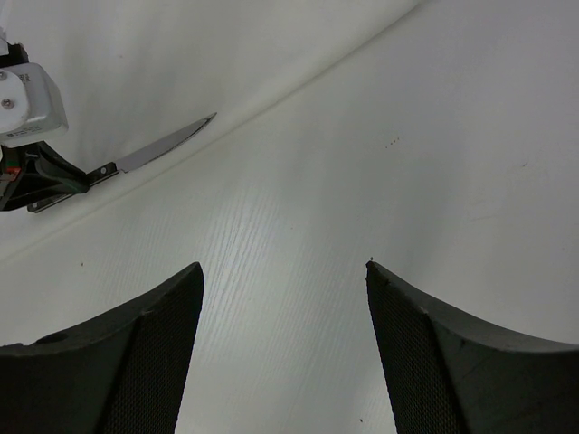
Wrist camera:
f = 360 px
In this image, the depth of the knife at [158, 149] is roughly 363mm.
The range from the camera to the point at [324, 329] is 317mm.
The point at [19, 249] has a depth from the camera of 401mm.
From the camera's viewpoint, the farther of the point at [456, 363] and the point at [57, 218] is the point at [57, 218].
Looking at the point at [70, 324] and the point at [546, 36], the one further back is the point at [70, 324].
The camera sees the point at [223, 266] at a depth of 342mm.
